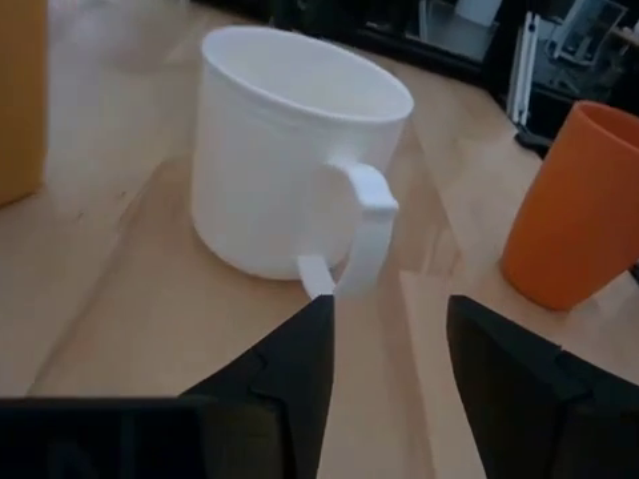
distance gripper fingertips→the white mug seen at (x=305, y=111)? Measure in cm. Number only.
7.4
If I wanted my jaws lined up with the orange-red cup seen at (x=625, y=180), how far would I slide sideways? Measure in cm. Number only. Count right as positive.
+11.2
Along the approach axis only, how far from the fingertips to the orange-red cup seen at (x=625, y=180)? Measure in cm. Number only.
9.7
